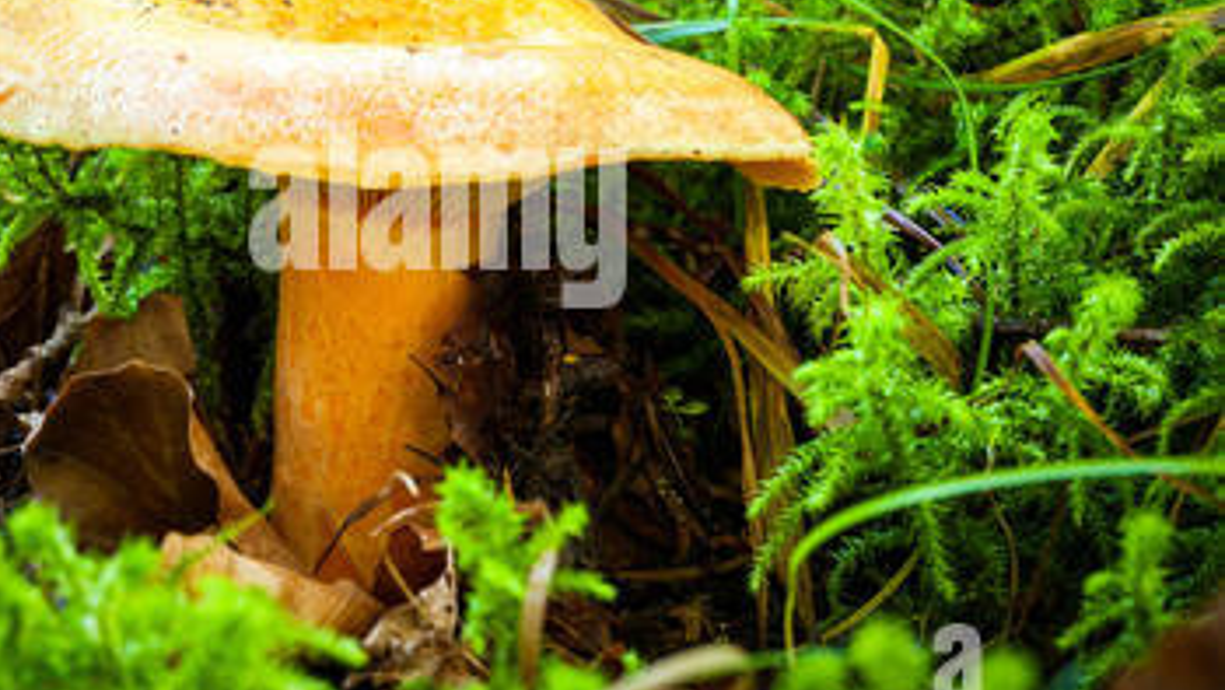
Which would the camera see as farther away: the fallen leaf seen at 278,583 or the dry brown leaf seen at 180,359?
dry brown leaf

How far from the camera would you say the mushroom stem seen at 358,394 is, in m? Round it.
0.17

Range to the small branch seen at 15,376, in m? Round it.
0.19

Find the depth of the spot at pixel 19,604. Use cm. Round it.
13

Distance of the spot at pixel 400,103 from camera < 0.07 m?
nope

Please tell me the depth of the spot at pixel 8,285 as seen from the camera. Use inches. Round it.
8

